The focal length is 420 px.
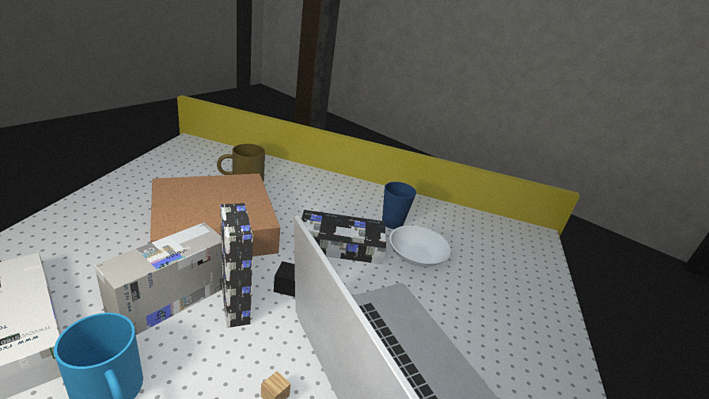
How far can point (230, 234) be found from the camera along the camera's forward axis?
1.874 ft

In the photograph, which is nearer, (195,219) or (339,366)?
(339,366)

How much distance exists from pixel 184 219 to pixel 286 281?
231 millimetres

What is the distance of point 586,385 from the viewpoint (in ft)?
2.188

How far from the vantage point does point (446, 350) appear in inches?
26.37

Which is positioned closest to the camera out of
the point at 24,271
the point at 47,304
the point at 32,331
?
the point at 32,331

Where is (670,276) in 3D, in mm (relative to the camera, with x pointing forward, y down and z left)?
(2289, 426, -1744)

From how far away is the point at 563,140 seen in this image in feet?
8.621

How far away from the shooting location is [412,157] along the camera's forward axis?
1.082 meters

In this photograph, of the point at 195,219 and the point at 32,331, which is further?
the point at 195,219

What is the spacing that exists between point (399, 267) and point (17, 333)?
0.615 metres

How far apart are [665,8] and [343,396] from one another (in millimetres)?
2566

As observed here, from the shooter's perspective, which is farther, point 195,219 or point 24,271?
point 195,219

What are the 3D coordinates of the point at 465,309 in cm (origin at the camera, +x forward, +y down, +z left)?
(77.3, 20.5, -20.7)

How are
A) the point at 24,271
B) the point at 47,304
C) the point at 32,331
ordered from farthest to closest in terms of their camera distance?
the point at 24,271 > the point at 47,304 > the point at 32,331

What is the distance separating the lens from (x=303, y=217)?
87.8 centimetres

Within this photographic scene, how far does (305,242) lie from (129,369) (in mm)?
264

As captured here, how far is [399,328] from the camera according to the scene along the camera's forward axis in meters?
0.695

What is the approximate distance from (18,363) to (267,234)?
1.316 feet

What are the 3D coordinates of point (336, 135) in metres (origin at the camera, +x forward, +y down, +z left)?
(1.113, -0.171, 0.048)

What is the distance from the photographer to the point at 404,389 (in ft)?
1.242

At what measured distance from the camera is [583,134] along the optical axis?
2.545 meters

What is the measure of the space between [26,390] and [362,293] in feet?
1.618
